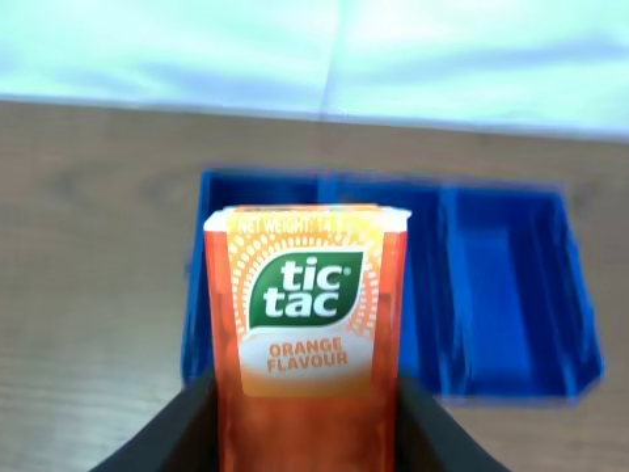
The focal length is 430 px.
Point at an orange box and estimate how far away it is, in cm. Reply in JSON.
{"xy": [304, 261], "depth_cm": 7.8}
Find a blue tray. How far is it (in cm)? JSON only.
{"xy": [497, 334], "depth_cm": 38.1}
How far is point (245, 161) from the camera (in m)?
0.43
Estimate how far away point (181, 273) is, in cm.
38.4
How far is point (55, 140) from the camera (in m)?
0.42
